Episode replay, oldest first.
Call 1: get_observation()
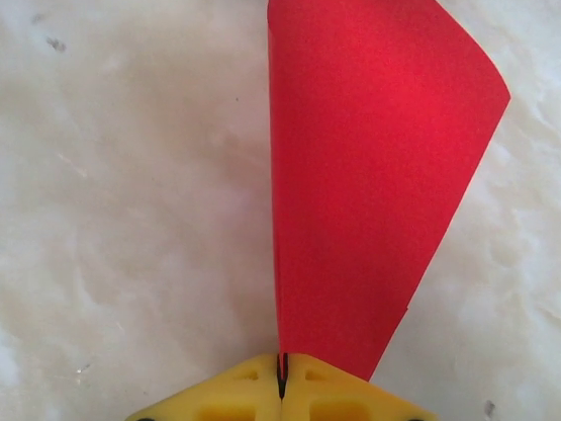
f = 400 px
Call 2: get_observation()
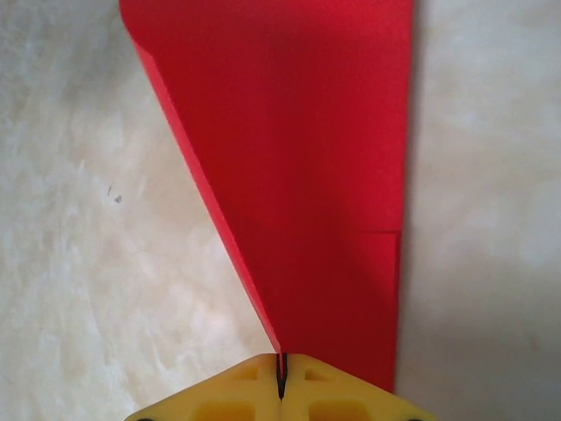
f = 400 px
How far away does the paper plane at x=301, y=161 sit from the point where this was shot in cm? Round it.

11 cm

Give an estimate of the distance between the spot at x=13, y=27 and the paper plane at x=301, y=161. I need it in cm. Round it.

34 cm

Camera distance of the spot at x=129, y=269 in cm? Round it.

16 cm

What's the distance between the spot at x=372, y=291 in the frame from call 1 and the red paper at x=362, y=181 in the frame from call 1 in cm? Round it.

4 cm

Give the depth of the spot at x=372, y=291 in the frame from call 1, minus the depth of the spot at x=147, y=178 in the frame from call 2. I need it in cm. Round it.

-4 cm

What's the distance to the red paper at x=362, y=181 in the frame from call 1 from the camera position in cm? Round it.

13 cm

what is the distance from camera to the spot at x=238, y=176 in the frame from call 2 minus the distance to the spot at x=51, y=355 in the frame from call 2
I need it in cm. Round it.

-7 cm

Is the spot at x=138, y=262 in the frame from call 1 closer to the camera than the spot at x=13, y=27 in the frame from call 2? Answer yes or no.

yes

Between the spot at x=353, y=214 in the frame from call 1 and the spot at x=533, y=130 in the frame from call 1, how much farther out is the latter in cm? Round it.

4 cm

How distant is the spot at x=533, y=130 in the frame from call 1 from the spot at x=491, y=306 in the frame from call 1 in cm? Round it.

8 cm

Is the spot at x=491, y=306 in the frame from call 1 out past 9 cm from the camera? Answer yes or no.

yes

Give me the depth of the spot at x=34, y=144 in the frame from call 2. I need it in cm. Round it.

25 cm

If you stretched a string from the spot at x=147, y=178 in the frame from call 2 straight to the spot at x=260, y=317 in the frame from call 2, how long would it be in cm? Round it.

9 cm

